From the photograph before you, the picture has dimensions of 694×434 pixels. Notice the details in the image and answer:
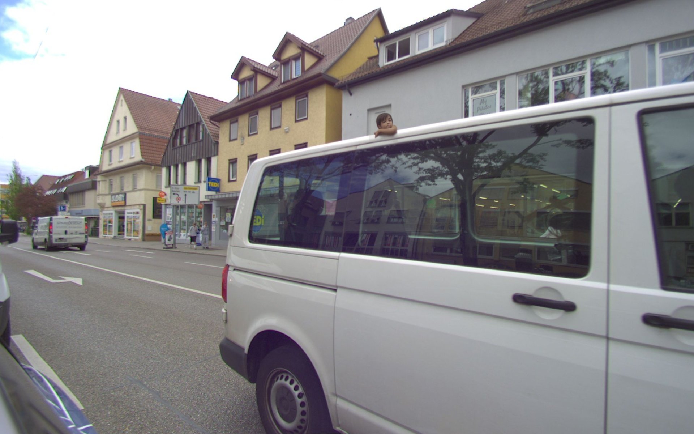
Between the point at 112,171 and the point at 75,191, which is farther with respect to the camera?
the point at 75,191

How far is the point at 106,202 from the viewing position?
131 feet

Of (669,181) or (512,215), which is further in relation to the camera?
(512,215)

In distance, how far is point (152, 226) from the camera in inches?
1334

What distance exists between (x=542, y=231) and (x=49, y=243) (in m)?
24.7

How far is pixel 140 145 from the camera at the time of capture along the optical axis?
3379cm

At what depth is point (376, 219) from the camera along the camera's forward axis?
6.04ft

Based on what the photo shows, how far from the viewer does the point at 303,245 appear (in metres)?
3.01

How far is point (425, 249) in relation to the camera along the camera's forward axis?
3529 millimetres

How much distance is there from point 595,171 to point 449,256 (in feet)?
6.97

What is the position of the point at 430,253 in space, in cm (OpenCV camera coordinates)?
(84, 35, 340)

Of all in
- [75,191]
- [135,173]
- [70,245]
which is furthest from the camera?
[75,191]

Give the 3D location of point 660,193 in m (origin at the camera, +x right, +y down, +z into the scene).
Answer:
(1.05, -0.07, 1.18)

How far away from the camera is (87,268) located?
12.2 meters

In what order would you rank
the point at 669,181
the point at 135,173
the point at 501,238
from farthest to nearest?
the point at 135,173 → the point at 501,238 → the point at 669,181

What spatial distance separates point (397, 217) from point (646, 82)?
3.39 ft

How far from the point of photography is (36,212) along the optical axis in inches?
2244

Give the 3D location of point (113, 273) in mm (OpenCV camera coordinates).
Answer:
(-6769, 1668, 10693)

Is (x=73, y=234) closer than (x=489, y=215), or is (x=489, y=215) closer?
(x=489, y=215)

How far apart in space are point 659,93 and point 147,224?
37.7 meters

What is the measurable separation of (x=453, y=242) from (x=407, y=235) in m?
0.49

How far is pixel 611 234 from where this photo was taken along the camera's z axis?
1.57 metres

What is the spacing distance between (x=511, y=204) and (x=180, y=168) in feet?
101
